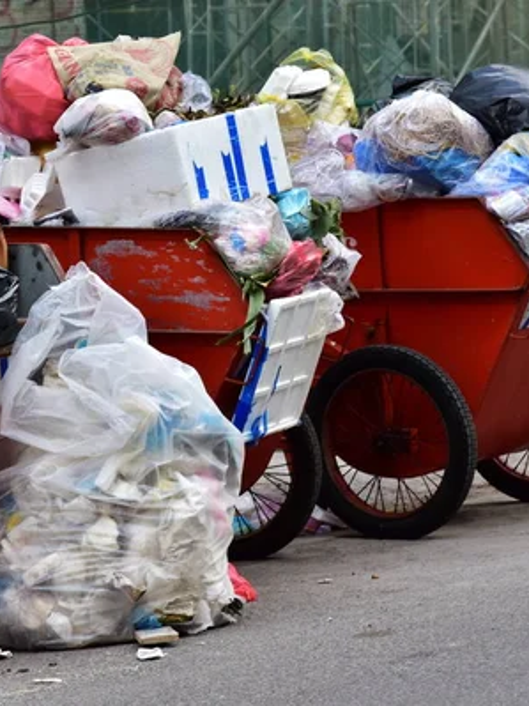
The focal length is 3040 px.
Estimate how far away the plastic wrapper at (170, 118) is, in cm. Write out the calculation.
Opposite edges: (153, 125), (183, 117)
True size ≈ 11.5 cm
Size in pixels = √((183 − 153)² + (125 − 117)²) = 31 px
Distance from the camera = focal length × true size ÷ size in pixels = 3040 × 11.5 ÷ 31 = 1127.7 cm
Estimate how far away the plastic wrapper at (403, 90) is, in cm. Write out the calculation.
Opposite edges: (368, 107), (452, 85)
True size ≈ 39.0 cm
Size in pixels = √((452 − 368)² + (107 − 85)²) = 87 px
Distance from the camera = focal length × true size ÷ size in pixels = 3040 × 39.0 ÷ 87 = 1362.8 cm
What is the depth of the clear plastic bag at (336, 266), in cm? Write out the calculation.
Opposite edges: (328, 233), (347, 299)
True size ≈ 25.2 cm
Size in pixels = √((347 − 328)² + (299 − 233)²) = 69 px
Distance from the camera = focal length × true size ÷ size in pixels = 3040 × 25.2 ÷ 69 = 1110.3 cm
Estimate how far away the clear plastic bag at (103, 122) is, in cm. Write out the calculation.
Opposite edges: (55, 133), (146, 107)
True size ≈ 33.1 cm
Size in pixels = √((146 − 55)² + (133 − 107)²) = 95 px
Distance from the camera = focal length × true size ÷ size in pixels = 3040 × 33.1 ÷ 95 = 1059.2 cm
